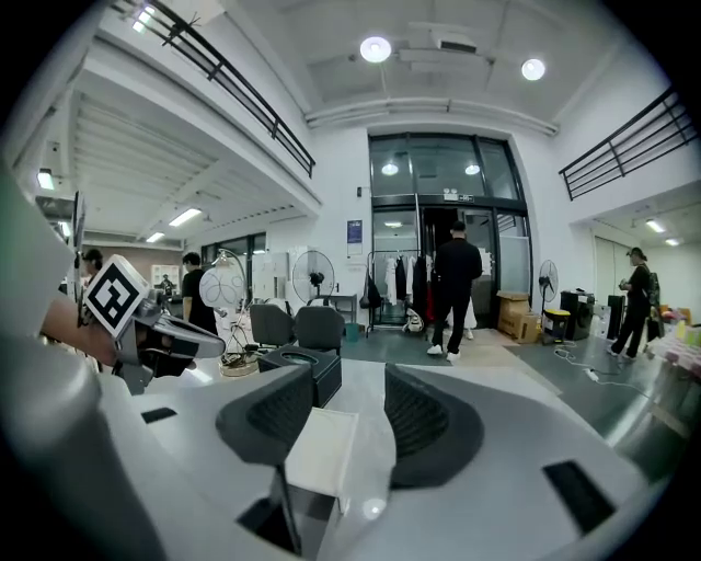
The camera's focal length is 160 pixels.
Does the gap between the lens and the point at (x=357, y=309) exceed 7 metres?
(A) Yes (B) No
B
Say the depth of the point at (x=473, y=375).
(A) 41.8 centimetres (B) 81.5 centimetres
A
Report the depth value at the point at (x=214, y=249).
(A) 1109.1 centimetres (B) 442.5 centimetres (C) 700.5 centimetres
B
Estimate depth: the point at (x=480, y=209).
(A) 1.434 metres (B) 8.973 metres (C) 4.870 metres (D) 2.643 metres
D
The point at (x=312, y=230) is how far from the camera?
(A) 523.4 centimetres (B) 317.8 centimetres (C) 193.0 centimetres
B
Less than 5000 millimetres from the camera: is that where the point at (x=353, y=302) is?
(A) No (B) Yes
B
